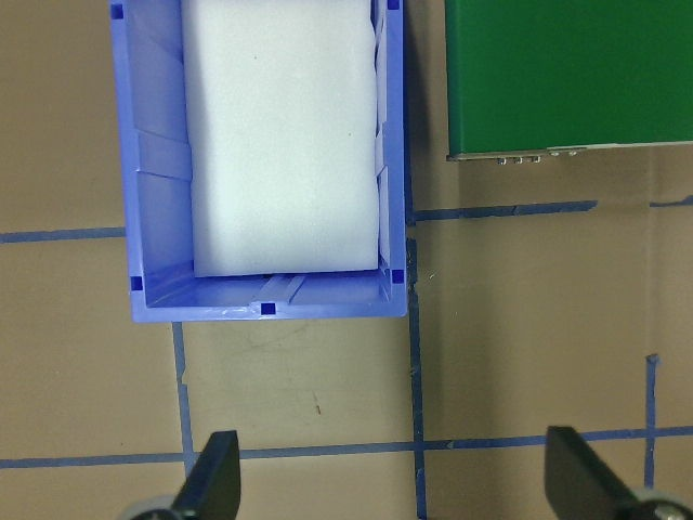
- Give me the depth of the spot at (327, 372).
- 0.513 m.
- depth of the green conveyor located at (569, 70)
- 0.406 m.
- What's the depth of the spot at (375, 172) in this frame?
- 0.454 m.
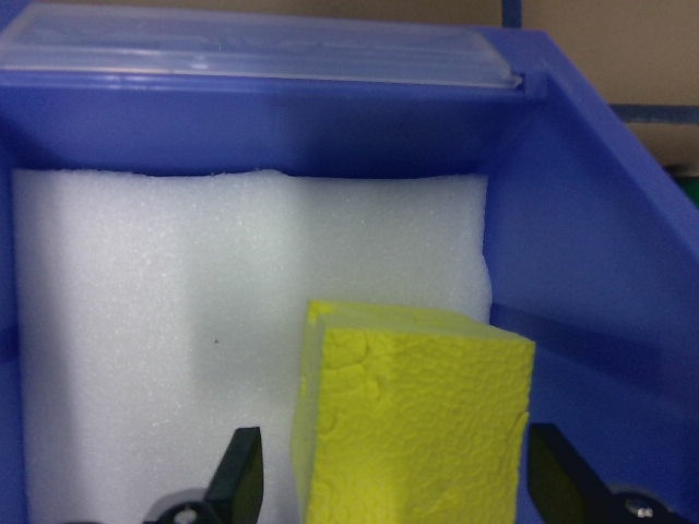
- Give me the depth of the yellow block located at (410, 426).
- 0.138 m.
- depth of the spot at (154, 490)
- 0.185 m.
- What's the depth of the spot at (172, 47) in this frame?
- 0.149 m.
